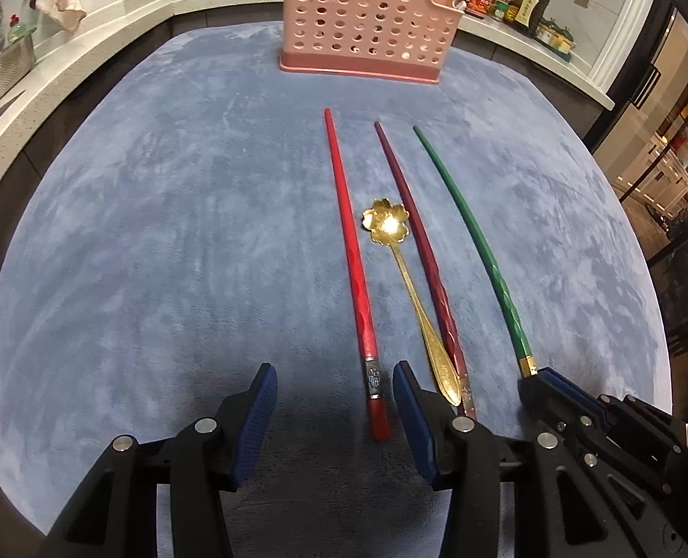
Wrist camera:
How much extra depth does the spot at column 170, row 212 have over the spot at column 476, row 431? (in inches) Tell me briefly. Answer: Roughly 3.5 inches.
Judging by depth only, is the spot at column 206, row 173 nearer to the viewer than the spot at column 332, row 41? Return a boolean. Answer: true
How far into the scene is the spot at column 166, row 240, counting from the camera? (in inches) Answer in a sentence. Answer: The camera is 6.0 inches from the spot at column 166, row 240.
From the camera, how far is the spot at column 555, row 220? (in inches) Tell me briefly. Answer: Roughly 8.2 inches.
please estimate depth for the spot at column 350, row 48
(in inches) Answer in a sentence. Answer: I'd say 9.3 inches.
